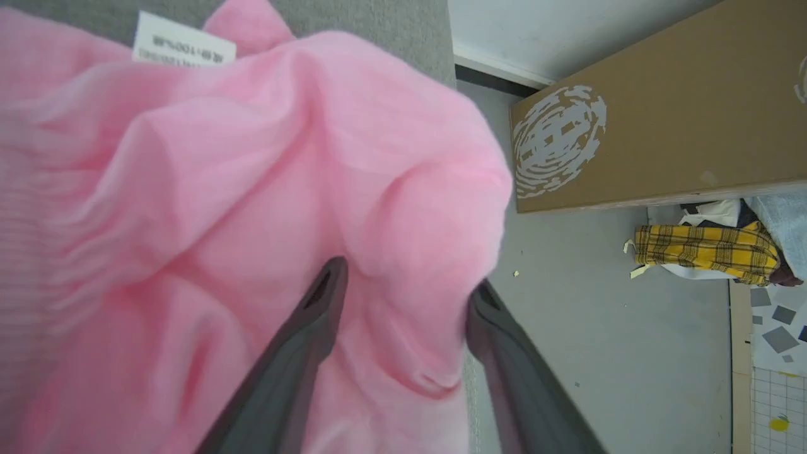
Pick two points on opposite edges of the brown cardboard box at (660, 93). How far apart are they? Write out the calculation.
Real size ≈ 24.0 cm
Edge pixels: (655, 34), (669, 201)
Size in the image = √((669 − 655)² + (201 − 34)²) = 168 px
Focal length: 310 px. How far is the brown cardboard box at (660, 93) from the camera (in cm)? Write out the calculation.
Depth = focal length × real size / size in the image = 310 × 24.0 / 168 = 44.3 cm
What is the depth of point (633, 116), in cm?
45.6
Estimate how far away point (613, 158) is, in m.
0.48
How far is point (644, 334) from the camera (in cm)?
80.9
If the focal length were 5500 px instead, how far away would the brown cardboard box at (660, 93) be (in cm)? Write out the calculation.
Depth = focal length × real size / size in the image = 5500 × 24.0 / 168 = 785.7 cm
